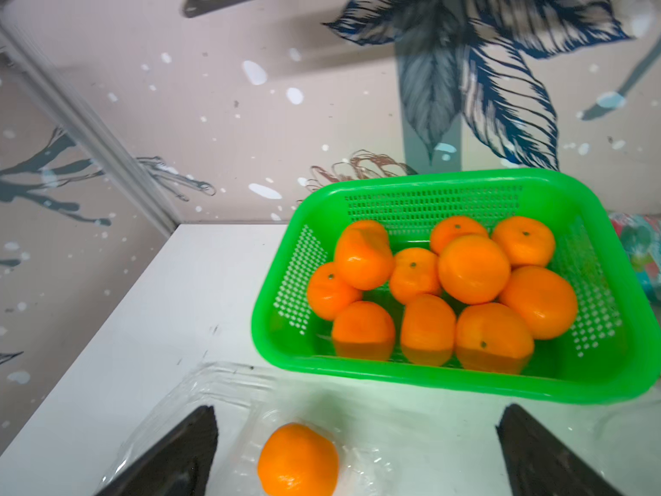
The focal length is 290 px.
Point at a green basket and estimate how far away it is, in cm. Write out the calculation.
Pixel: (599, 364)
Edges: (277, 253), (645, 296)
Size in pixels = sqrt((645 - 277)^2 + (296 - 253)^2) = 371 px
Real size: about 37.5 cm
Distance from the camera = focal length * real size / size in pixels = 290 * 37.5 / 371 = 29.3 cm
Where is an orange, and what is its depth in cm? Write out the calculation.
Pixel: (298, 461)
Edges: (262, 448), (336, 485)
Size in pixels = sqrt((336 - 262)^2 + (485 - 448)^2) = 83 px
Real size: about 7.4 cm
Distance from the camera = focal length * real size / size in pixels = 290 * 7.4 / 83 = 25.9 cm
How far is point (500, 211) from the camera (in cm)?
40.2
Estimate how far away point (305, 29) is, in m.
0.364
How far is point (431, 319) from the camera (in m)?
0.302
